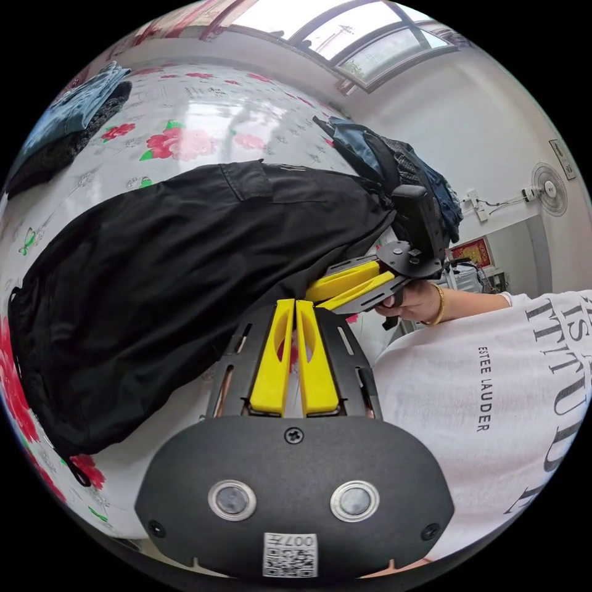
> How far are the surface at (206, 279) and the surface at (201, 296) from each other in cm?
around 2.1 cm
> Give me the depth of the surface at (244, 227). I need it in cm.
around 23.0 cm
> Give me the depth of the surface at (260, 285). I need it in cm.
around 23.2 cm
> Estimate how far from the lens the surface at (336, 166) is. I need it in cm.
around 52.1 cm
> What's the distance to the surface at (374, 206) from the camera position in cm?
around 52.1 cm
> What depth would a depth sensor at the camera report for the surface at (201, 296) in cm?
around 18.1 cm
